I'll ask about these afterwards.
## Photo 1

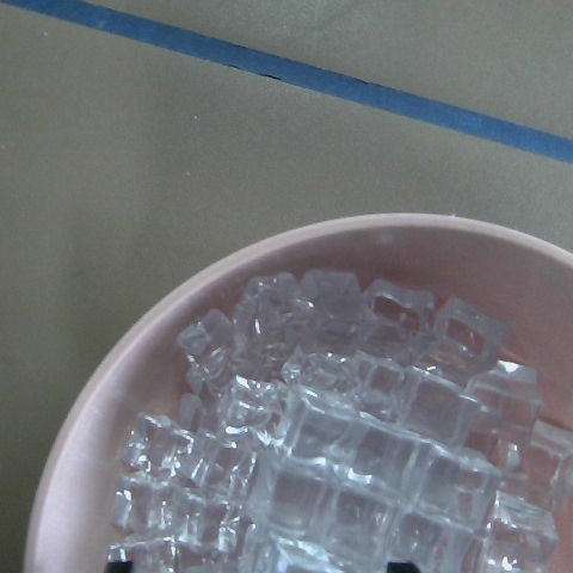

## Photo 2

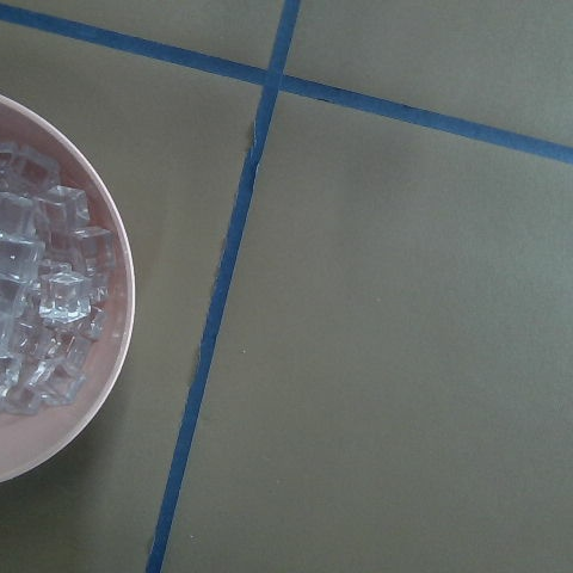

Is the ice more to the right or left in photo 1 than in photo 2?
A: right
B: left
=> A: right
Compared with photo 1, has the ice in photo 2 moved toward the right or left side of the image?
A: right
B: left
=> B: left
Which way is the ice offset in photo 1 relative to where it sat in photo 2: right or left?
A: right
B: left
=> A: right
